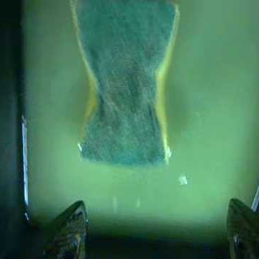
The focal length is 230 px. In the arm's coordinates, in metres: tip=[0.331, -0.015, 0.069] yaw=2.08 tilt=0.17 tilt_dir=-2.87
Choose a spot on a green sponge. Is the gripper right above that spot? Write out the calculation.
Green sponge: pixel (127, 80)
Going straight down, the gripper lands at: (154, 161)
Error right in the picture ≈ -0.015 m
Error up in the picture ≈ 0.049 m
Picture right, in the arm's axes = (cos(yaw), sin(yaw)) = (cos(2.08), sin(2.08)) = (-0.487, 0.873)
Picture up, in the arm's axes = (-sin(yaw), cos(yaw)) = (-0.873, -0.487)
Move = error right × picture right + error up × picture up = -0.015 × (-0.487, 0.873) + 0.049 × (-0.873, -0.487) = (-0.035, -0.037) m
Target = tip + move = (0.331, -0.015) + (-0.035, -0.037) = (0.296, -0.052) m
Length of the move = √((-0.035)² + (-0.037)²) = 0.051 m
Lined up (within 0.02 m)? 0.051 ≥ 0.02, so no
